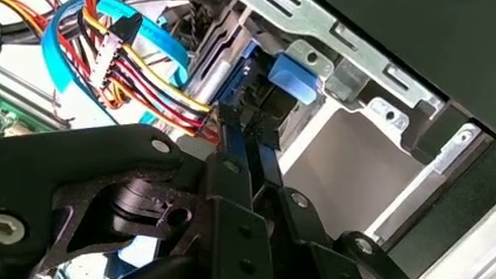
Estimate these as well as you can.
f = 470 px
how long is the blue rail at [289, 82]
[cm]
Roughly 1.8 cm at its longest.
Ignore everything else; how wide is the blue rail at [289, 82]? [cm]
Just about 1.1 cm.
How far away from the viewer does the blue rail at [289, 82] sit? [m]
About 0.155 m.
